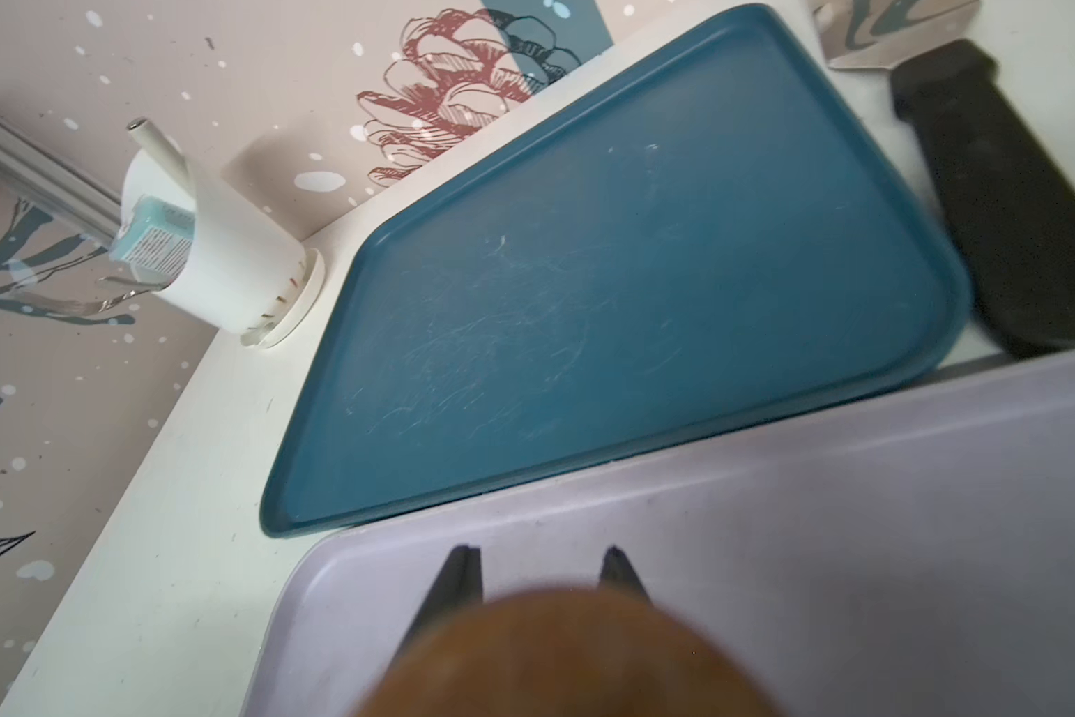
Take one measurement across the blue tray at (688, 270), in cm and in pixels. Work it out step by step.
True size ≈ 37.7 cm
Edge pixels: (266, 531), (882, 155)
Size in the image = √((882 - 266)² + (531 - 155)²) = 722 px
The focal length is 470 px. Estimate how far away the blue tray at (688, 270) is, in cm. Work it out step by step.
Distance = focal length × true size / size in the image = 470 × 37.7 / 722 = 24.5 cm
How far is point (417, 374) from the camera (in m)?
0.301
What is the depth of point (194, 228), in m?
0.428
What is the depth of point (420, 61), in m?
0.456
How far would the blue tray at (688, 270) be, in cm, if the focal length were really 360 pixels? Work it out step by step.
Distance = focal length × true size / size in the image = 360 × 37.7 / 722 = 18.8 cm
